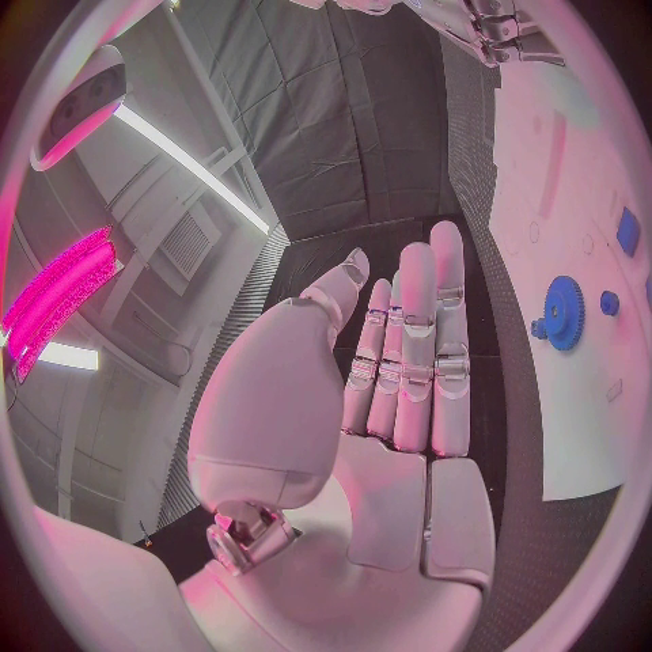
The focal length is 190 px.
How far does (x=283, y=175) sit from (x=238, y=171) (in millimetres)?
1536

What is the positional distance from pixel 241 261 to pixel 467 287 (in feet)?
6.984

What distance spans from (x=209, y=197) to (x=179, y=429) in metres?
2.004

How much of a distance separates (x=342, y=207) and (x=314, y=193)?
0.729 ft

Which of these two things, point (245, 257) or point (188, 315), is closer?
point (188, 315)

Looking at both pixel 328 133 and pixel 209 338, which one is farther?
pixel 209 338

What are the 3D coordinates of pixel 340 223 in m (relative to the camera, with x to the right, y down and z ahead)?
(0.084, -0.632, 1.323)

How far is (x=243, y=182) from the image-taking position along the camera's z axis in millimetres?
2054

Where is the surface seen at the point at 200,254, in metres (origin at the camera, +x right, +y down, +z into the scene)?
(-1.408, -0.631, 1.668)

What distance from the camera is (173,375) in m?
1.303

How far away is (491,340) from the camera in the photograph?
65.1cm

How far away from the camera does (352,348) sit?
2.783 feet

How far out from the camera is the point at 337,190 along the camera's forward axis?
115.1 centimetres

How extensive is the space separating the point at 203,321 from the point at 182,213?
0.914m

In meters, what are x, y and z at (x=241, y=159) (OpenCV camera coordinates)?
(-1.209, -1.836, 1.968)

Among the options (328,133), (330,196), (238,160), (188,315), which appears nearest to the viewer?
(328,133)

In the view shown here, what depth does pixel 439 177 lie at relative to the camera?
894mm

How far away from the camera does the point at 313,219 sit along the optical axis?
1.353 metres

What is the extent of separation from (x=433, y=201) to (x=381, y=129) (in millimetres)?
507

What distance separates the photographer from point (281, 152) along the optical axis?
1033mm

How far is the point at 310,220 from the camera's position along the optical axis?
4.487ft

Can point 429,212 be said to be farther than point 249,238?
No

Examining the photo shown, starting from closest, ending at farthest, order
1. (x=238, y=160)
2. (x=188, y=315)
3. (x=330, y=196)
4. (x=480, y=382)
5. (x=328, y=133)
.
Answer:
(x=480, y=382)
(x=328, y=133)
(x=330, y=196)
(x=188, y=315)
(x=238, y=160)
